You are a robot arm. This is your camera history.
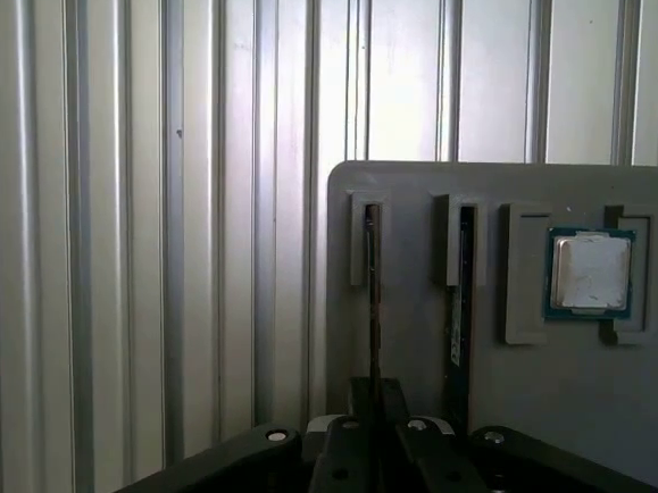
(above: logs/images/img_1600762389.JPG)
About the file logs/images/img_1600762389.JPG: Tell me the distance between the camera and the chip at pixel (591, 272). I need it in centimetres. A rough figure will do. 18 cm
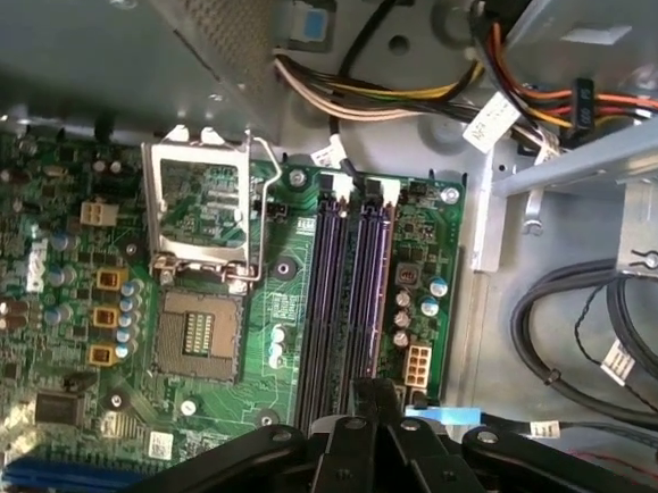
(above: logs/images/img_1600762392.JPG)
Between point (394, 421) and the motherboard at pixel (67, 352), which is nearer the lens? point (394, 421)
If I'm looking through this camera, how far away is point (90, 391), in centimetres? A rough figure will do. 22 cm
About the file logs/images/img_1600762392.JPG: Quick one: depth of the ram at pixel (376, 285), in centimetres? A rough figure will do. 20 cm
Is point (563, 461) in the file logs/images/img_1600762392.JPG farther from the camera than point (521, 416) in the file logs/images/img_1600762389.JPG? nope
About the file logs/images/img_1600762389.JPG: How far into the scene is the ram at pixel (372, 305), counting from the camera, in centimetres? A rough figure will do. 18 cm
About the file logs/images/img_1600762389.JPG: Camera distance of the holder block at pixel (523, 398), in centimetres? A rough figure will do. 19 cm
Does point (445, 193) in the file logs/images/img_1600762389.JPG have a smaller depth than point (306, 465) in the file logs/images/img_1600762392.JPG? nope
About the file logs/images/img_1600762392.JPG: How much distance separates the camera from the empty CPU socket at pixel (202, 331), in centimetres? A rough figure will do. 22 cm
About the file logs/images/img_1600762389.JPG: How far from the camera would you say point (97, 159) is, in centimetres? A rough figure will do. 19 cm
